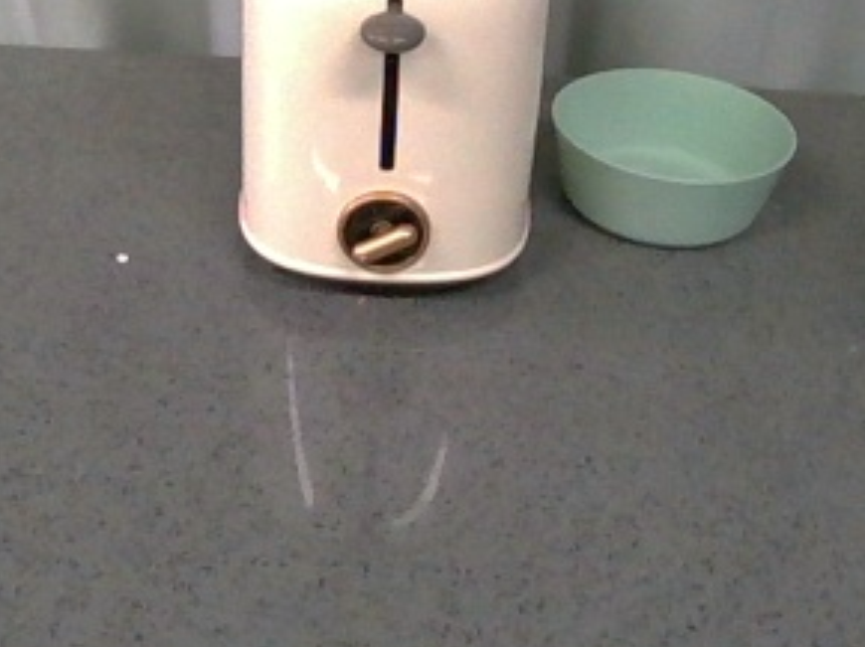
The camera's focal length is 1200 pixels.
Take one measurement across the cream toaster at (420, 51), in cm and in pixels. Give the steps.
True span ≈ 12.4 cm
Opposite edges: (243, 43), (540, 58)
Span in pixels = √((540 - 243)² + (58 - 43)²) = 297 px
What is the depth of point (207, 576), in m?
0.406
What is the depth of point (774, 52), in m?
0.740
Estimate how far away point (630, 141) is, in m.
0.658
